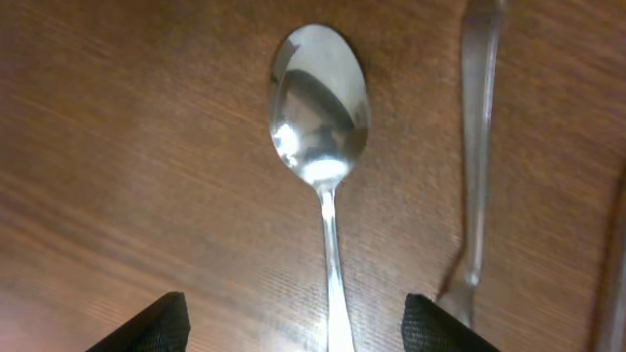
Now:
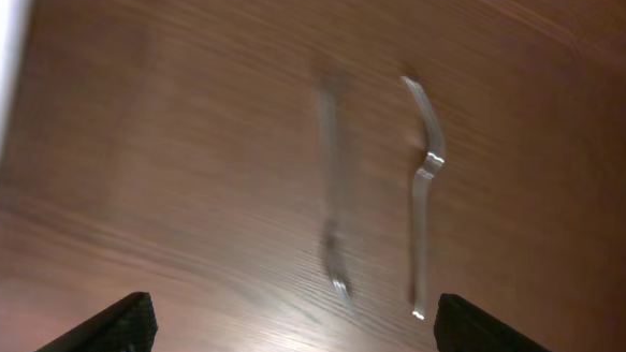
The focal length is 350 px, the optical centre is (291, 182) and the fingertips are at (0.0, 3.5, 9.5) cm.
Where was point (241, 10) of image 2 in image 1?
out of view
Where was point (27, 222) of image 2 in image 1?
[10, 213]
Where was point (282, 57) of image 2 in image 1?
out of view
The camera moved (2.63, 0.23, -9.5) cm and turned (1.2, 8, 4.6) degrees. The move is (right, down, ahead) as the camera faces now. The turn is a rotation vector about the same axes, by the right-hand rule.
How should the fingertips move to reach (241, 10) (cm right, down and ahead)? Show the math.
In image 1: out of view, so can't triangulate
Depth ≈ 23.3 cm
Right of the camera ≈ -3.4 cm
Down from the camera ≈ -11.6 cm
Offset = (right, down, depth) − fingertips = (-3.4, -11.6, 23.3) − (0.0, 3.5, 9.5) = (-3.4, -15.1, 13.8) cm
Is that point where the fingertips would close? no
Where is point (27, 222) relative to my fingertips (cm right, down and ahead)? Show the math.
In image 1: (10, 213)
Lens distortion: small
Corrected for the turn = (10, 213) rotated by (-1.2, -8, -4.6) degrees = (-78, 253)
Parallax in x = -78 − 27 = -105 px
Pixels from centre = -78 − 291 = -369 px
Depth = (focal length × move right − pixels from centre × move ahead) / parallax = (350 × 2.63 − (-369) × (-9.5)) / (-105) = (920.5 − 3505.5) / (-105) = -2585 / (-105) = 24.6 cm
Right of the camera ≈ -18.8 cm
Down from the camera ≈ 2.9 cm
Offset = (right, down, depth) − fingertips = (-18.8, 2.9, 24.6) − (0.0, 3.5, 9.5) = (-18.8, -0.6, 15.1) cm
Is that point where the fingertips would close? no
